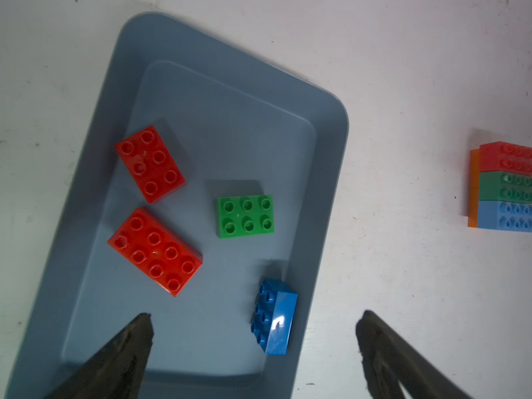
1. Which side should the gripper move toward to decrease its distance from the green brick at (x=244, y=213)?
left
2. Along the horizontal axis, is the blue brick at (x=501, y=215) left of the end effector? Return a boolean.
false
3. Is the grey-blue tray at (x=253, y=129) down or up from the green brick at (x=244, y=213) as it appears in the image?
up
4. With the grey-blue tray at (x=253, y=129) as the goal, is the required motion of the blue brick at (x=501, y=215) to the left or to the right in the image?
left
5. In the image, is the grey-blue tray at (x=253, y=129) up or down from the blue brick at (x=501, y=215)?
up
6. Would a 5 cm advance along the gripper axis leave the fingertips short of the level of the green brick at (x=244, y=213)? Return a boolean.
true
